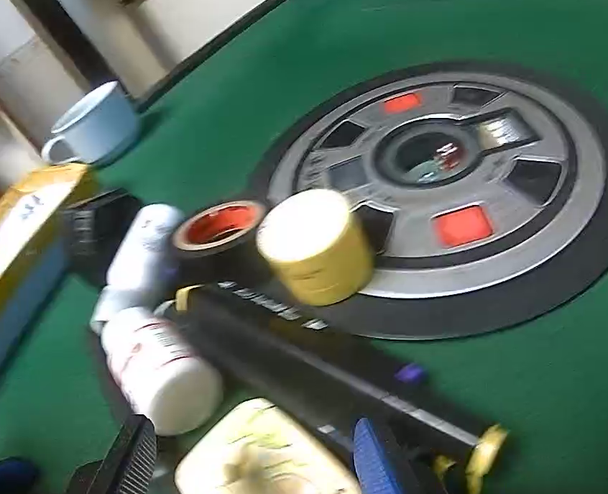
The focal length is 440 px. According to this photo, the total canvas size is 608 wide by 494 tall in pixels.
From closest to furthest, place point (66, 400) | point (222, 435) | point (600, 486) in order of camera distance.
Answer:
point (600, 486) < point (222, 435) < point (66, 400)

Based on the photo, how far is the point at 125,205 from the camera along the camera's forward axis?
0.238 m

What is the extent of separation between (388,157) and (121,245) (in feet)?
0.506

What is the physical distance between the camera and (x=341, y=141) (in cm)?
26.6

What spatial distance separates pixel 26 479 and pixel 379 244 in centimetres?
21.3

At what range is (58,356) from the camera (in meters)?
0.235

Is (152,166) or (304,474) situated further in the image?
(152,166)

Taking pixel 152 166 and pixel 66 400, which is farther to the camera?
pixel 152 166

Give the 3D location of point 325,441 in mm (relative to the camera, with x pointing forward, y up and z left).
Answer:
(123, -58, -7)

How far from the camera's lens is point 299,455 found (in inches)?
4.72

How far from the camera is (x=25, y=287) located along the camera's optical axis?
0.883 ft

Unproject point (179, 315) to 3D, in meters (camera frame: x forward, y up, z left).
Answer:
(0.180, -0.028, 0.053)

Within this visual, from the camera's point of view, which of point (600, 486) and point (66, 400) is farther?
point (66, 400)

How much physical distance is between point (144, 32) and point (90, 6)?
35.6 cm

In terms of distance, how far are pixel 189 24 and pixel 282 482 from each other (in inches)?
75.54

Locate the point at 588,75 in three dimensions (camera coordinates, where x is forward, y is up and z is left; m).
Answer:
(0.227, 0.117, -0.185)

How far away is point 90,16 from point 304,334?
5.926 ft

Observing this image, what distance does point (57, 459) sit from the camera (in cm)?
17.8

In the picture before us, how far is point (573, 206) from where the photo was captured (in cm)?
16.8

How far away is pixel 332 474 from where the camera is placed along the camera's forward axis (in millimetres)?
112

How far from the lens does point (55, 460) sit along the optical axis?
7.01 inches

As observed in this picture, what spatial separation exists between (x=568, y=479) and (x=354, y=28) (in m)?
0.422

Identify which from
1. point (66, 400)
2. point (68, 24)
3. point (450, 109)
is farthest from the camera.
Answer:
point (68, 24)
